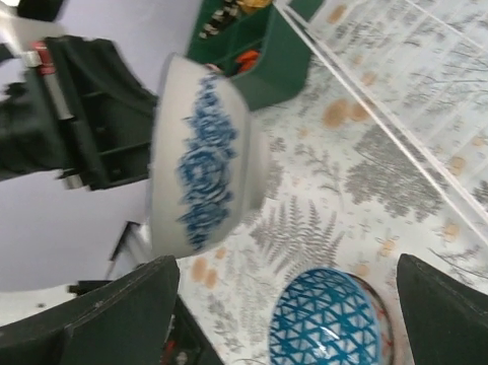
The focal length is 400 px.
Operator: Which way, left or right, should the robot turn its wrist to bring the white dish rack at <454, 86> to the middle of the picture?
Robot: right
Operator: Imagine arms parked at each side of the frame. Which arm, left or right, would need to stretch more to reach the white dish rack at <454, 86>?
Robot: left
